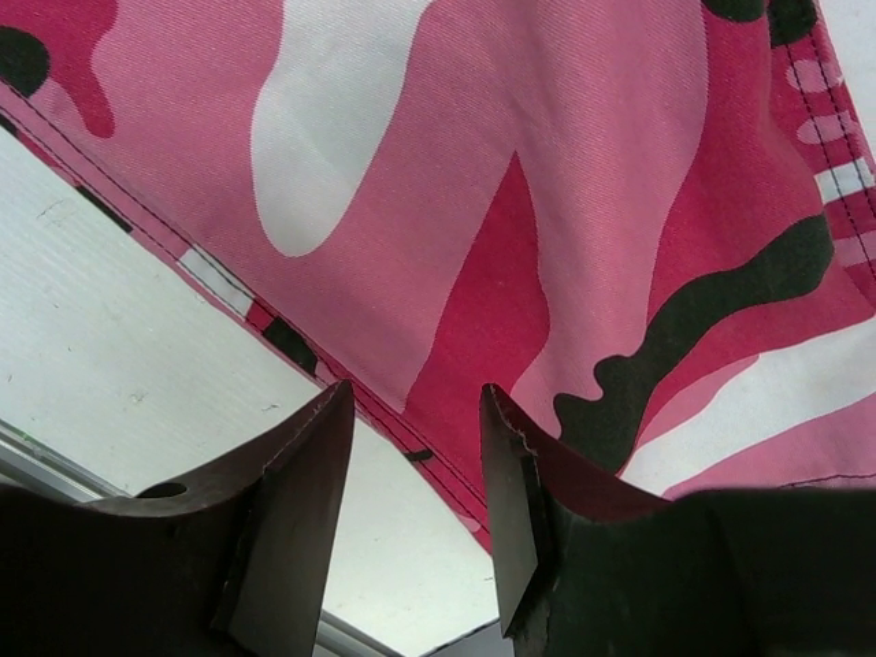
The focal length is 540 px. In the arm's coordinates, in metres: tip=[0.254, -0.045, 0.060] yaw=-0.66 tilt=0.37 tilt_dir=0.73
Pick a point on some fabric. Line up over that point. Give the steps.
Fabric: pixel (597, 208)
Where the gripper would land: (412, 328)
Gap right in the image ≈ 0.057 m
Gap up in the image ≈ 0.043 m
Image right, in the arm's axes = (cos(yaw), sin(yaw)) = (cos(-0.66), sin(-0.66)) = (0.790, -0.613)
Image up, in the arm's axes = (-sin(yaw), cos(yaw)) = (0.613, 0.790)
Move = gap right × image right + gap up × image up = 0.057 × (0.790, -0.613) + 0.043 × (0.613, 0.790) = (0.071, -0.001) m
New position = tip + move = (0.254, -0.045) + (0.071, -0.001) = (0.325, -0.046) m
Length of the move = √(0.071² + (-0.001)²) = 0.071 m
Already lined up (within 0.02 m)? 0.071 ≥ 0.02, so no
